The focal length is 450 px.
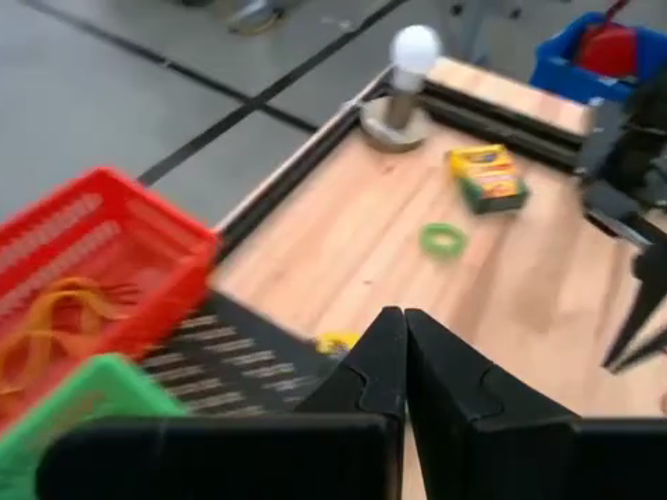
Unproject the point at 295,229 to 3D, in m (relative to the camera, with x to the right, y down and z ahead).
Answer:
(-0.044, -0.023, 0.534)

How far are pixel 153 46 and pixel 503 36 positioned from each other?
1926 mm

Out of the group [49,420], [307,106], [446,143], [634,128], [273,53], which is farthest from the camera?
[273,53]

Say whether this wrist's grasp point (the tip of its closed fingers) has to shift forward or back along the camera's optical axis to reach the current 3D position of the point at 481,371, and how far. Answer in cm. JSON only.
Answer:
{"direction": "back", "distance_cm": 3.8}

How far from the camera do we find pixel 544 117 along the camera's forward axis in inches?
26.55

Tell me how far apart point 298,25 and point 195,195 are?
1400mm

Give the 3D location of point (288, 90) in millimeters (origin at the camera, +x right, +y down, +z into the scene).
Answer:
(-213, -764, 2186)

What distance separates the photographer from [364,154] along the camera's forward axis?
62.1 cm

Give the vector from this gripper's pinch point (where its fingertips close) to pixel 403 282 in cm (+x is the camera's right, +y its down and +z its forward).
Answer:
(6.0, 1.6, 38.1)

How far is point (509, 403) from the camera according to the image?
0.197ft

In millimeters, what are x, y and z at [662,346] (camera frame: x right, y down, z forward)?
(210, 62, 271)

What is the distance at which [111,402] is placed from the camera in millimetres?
232

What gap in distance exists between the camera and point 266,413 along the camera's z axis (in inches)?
10.45

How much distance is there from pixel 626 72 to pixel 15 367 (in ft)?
7.654

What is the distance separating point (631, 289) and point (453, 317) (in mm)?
215

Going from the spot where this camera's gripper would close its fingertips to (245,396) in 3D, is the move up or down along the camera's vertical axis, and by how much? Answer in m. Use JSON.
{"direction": "down", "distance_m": 0.068}

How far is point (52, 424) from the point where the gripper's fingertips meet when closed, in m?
0.194

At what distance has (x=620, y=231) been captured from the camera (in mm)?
310

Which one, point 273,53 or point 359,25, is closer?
point 273,53

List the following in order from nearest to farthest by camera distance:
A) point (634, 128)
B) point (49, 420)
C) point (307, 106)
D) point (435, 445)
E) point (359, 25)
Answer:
point (435, 445) < point (49, 420) < point (634, 128) < point (307, 106) < point (359, 25)

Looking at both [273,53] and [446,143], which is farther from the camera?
[273,53]

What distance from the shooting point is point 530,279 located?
0.492 metres

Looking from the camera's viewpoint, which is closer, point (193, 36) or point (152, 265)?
point (152, 265)

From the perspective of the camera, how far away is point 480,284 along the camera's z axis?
489 mm

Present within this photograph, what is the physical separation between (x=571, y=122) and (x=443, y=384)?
722mm

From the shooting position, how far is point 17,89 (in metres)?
2.139

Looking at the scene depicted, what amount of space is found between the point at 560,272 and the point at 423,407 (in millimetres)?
485
